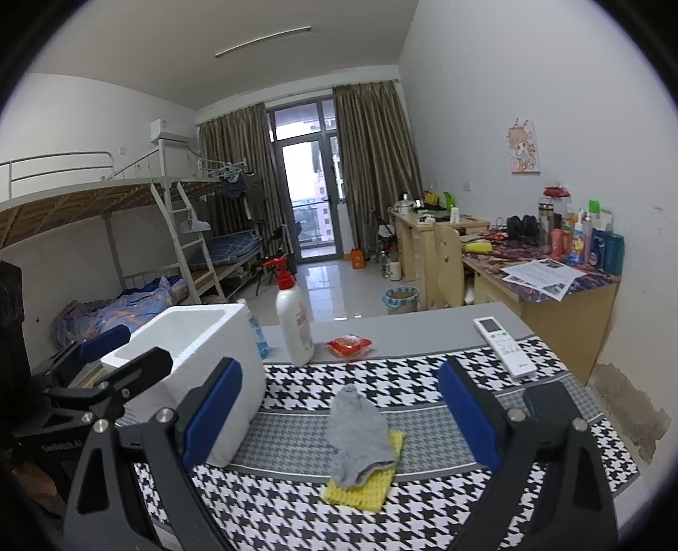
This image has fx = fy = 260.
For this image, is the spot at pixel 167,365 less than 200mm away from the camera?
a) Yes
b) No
a) Yes

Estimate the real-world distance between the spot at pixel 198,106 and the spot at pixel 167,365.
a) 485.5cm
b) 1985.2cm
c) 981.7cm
a) 485.5cm

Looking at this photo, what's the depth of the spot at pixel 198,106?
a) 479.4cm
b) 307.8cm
b) 307.8cm

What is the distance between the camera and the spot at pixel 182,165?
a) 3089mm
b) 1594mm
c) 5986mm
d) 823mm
a) 3089mm

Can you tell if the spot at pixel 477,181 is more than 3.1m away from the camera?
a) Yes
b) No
b) No

